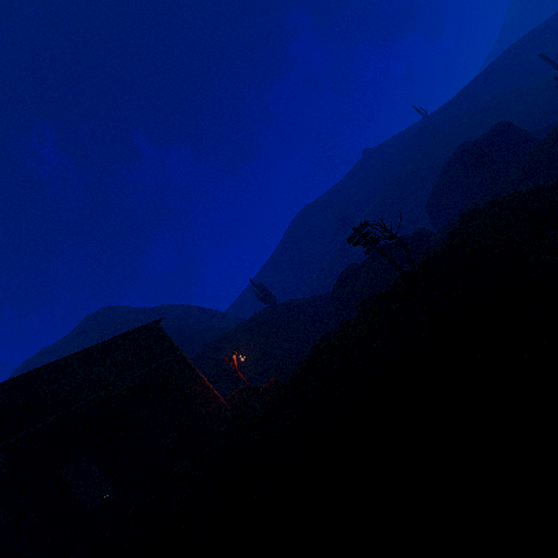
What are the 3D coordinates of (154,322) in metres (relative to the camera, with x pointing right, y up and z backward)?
(-6.70, -2.34, -22.77)

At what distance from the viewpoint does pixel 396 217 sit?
222 ft

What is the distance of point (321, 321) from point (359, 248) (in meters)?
32.4

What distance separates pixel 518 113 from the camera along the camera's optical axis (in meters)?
63.0

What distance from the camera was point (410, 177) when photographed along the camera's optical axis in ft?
224

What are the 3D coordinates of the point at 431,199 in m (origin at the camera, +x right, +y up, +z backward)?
(16.47, 8.76, -50.18)

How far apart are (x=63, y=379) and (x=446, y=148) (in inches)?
2498

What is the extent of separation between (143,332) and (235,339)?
62.5 ft

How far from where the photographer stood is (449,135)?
68.6 metres

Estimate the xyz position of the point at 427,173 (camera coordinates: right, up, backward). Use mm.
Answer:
(21235, 15414, -66413)

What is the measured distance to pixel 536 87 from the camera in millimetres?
65794

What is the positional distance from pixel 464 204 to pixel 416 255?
15.1m

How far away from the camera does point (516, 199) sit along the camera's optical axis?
65.0 feet

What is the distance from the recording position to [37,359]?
6204 cm

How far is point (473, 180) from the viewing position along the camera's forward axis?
147 ft

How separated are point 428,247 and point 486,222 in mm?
16060

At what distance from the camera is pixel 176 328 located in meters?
55.8
